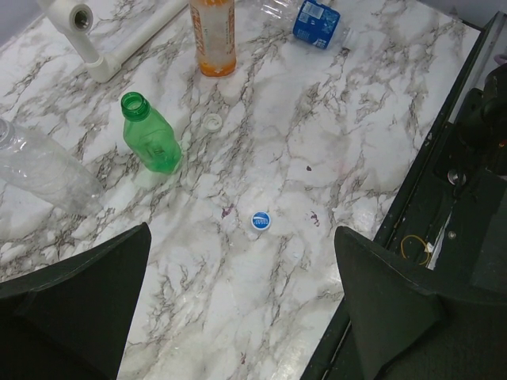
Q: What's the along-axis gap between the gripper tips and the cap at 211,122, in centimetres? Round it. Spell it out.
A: thirty-four centimetres
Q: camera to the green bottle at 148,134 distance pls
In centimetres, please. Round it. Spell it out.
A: thirty-eight centimetres
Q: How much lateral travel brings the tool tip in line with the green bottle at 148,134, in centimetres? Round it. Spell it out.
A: left twelve centimetres
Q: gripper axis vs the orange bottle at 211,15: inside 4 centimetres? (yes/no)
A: no
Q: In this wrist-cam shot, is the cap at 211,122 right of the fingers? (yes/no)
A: no
